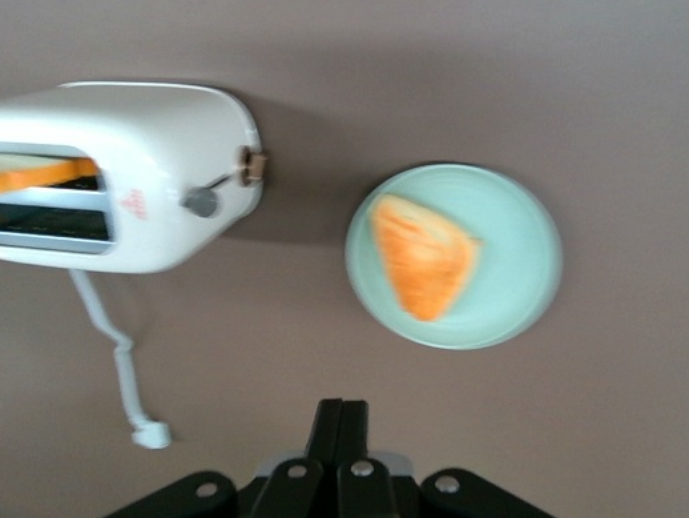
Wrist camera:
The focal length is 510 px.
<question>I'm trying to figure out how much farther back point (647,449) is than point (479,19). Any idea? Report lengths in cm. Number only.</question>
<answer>13.9</answer>
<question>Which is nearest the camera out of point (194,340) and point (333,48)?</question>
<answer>point (333,48)</answer>
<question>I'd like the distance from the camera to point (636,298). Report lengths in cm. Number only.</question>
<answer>48.6</answer>
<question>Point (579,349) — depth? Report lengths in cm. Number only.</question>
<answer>52.4</answer>
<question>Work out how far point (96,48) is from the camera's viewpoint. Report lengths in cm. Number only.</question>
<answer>51.8</answer>
